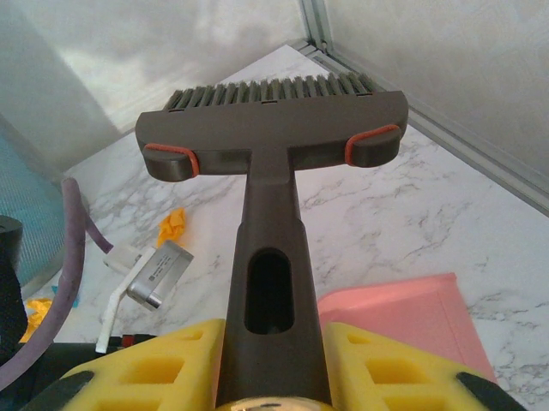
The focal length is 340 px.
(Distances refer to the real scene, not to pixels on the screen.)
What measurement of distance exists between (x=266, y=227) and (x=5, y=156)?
0.403 m

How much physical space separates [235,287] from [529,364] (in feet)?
0.801

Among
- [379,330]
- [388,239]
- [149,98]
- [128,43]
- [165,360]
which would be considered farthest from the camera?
[149,98]

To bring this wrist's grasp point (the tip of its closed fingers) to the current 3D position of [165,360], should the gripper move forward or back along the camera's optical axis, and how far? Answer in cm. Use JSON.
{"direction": "back", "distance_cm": 2.2}

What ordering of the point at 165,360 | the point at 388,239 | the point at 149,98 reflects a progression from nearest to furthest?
the point at 165,360 < the point at 388,239 < the point at 149,98

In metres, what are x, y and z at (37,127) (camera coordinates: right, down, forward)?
(-0.382, -0.131, 0.539)

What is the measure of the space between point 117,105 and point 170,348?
1.938ft

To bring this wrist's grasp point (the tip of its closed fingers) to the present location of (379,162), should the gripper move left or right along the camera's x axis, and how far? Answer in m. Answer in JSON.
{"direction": "right", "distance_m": 0.048}

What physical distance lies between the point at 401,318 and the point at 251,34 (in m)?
0.524

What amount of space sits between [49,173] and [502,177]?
0.526m

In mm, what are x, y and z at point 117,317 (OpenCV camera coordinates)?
(-167, 116, 357)

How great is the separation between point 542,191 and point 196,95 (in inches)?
12.21

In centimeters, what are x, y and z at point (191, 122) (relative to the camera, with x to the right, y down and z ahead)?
(-4.4, -4.6, 17.8)

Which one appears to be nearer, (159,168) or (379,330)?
(159,168)

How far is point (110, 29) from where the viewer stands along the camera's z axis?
495 millimetres

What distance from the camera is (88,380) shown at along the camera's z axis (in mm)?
61

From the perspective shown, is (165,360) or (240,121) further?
(240,121)

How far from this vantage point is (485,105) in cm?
36.3

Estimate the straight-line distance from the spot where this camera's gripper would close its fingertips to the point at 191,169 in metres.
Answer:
0.094

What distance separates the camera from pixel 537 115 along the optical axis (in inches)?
12.36

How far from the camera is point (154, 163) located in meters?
0.157

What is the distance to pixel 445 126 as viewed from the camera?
0.383 metres

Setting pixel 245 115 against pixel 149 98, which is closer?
pixel 245 115

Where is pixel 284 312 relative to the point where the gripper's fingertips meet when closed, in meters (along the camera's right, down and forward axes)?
(0.002, -0.009, -0.006)

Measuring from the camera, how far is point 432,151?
0.362 meters

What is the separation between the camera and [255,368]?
71 mm

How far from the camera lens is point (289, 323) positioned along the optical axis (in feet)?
0.270
